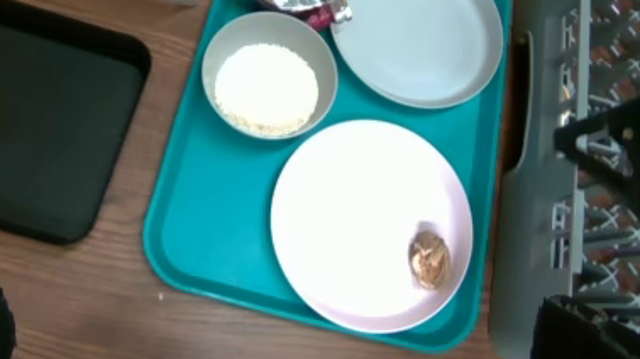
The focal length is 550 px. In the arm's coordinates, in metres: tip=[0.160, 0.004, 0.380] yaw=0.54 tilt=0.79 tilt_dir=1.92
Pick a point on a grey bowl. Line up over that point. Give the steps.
Grey bowl: pixel (263, 27)
Going straight down, the gripper lands at: (184, 302)
Error right in the image ≈ 0.057 m
Error up in the image ≈ 0.245 m
Image right, in the arm's axes = (cos(yaw), sin(yaw)) = (cos(0.54), sin(0.54)) = (0.858, 0.514)
Image up, in the arm's axes = (-sin(yaw), cos(yaw)) = (-0.514, 0.858)
Move = error right × image right + error up × image up = 0.057 × (0.858, 0.514) + 0.245 × (-0.514, 0.858) = (-0.077, 0.240) m
New position = tip + move = (0.160, 0.004) + (-0.077, 0.240) = (0.083, 0.244) m
Distance to move = √((-0.077)² + 0.240²) = 0.252 m
Lined up before moving (within 0.02 m)? 0.252 ≥ 0.02, so no
